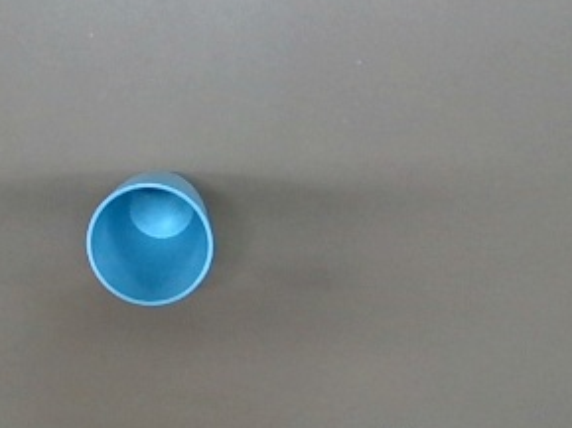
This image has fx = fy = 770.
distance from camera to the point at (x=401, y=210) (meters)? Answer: ~0.585 m
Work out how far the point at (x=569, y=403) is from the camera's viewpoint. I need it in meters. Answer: ~0.644 m
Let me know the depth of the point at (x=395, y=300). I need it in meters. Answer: ~0.605 m
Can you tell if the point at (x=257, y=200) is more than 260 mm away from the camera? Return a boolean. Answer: true
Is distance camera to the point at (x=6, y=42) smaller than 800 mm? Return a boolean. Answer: true
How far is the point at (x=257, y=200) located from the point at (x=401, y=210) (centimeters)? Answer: ~10.8 cm
